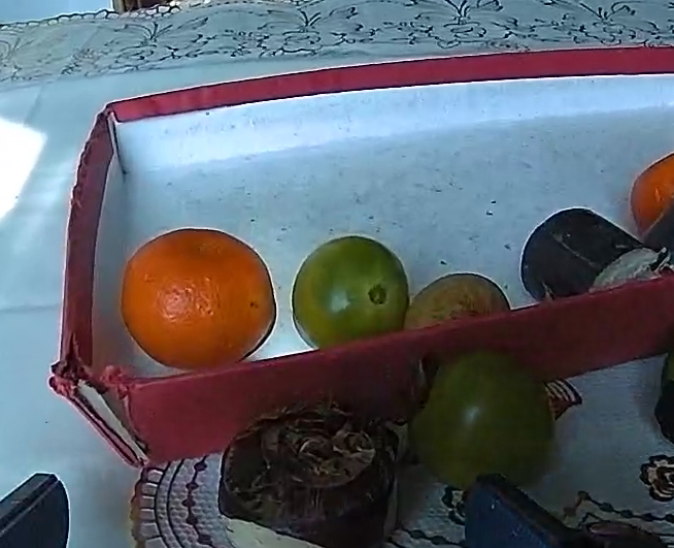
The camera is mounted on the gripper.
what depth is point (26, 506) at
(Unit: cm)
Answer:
11.5 cm.
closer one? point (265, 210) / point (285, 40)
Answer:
Point (265, 210).
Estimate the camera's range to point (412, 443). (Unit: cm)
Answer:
17.8 cm.
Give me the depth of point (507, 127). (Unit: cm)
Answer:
36.1 cm.
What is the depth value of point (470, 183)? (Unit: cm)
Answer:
31.5 cm.
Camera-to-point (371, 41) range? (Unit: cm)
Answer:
51.4 cm.
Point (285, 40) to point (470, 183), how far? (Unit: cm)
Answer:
26.7 cm.
